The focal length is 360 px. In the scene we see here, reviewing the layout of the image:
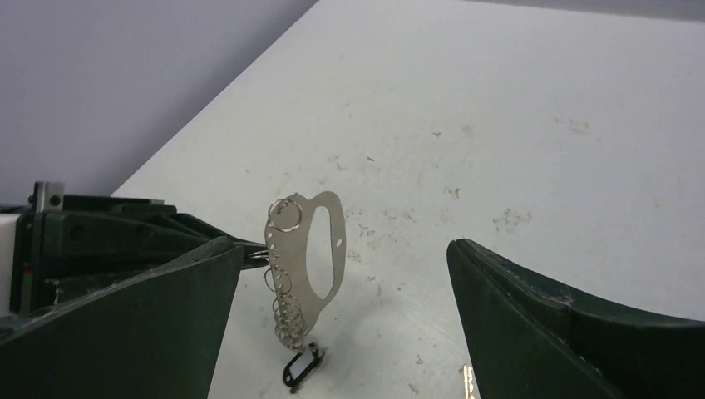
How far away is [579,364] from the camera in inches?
2.58

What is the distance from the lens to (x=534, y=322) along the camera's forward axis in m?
0.081

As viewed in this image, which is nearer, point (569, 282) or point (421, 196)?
point (569, 282)

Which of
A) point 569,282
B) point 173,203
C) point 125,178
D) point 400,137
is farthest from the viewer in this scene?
point 125,178

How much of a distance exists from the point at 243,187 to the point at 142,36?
0.338 meters

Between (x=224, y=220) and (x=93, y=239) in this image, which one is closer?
(x=93, y=239)

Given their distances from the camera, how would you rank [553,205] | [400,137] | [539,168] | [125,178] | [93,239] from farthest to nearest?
[125,178] > [400,137] > [539,168] > [553,205] > [93,239]

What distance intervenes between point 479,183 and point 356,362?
23.3 cm

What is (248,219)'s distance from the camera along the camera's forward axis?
49.4cm

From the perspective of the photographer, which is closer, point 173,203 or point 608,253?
point 608,253

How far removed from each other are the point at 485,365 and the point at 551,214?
301mm

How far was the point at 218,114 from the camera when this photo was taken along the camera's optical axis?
66.8 centimetres

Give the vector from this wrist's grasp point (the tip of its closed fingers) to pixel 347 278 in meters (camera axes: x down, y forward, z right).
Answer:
(0.069, 0.249, 0.000)

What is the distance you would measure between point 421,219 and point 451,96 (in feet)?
0.645

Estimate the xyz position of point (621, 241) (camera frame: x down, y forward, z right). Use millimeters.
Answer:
(39, 327, 249)

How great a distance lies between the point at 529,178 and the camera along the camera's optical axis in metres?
0.392

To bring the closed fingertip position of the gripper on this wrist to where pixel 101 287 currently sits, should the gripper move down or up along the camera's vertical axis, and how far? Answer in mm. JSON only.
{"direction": "down", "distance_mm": 30}

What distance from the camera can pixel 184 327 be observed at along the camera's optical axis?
0.331ft

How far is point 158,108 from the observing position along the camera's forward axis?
0.677 meters

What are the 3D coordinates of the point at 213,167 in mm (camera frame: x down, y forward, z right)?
(-51, 583, -221)

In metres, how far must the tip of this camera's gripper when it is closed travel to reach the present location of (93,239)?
0.140

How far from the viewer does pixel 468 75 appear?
511 mm

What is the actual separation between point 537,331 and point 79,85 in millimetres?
722

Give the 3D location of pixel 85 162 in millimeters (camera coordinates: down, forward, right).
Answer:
(-64, 624, -462)

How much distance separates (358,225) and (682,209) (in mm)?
312

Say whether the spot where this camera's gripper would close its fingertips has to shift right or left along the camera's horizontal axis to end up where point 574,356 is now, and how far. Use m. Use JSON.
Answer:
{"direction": "right", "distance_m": 0.045}

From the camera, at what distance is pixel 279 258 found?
10.01 inches
